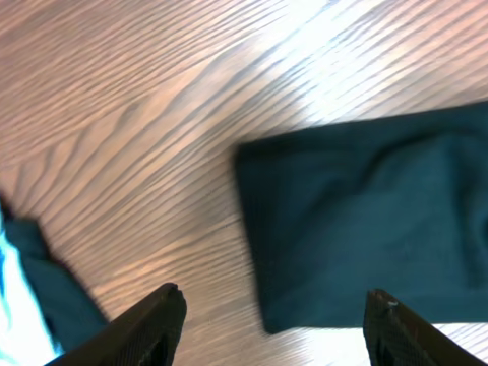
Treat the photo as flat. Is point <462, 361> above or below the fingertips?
Point <462, 361> appears below the fingertips in the photo.

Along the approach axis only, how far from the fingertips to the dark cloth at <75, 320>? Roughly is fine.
14 cm in the pointing direction.

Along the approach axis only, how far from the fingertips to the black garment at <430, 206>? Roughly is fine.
17 cm in the pointing direction.

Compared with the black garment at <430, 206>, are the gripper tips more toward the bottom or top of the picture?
The gripper tips are nearer the bottom of the picture than the black garment at <430, 206>.

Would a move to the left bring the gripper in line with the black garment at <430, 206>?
no

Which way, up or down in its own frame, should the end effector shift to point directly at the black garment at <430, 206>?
It's down in the gripper's frame.

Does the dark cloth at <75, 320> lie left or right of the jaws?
Left, no doubt.

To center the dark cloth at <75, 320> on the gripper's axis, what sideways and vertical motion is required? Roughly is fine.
Move the gripper 18 cm left and 17 cm down.

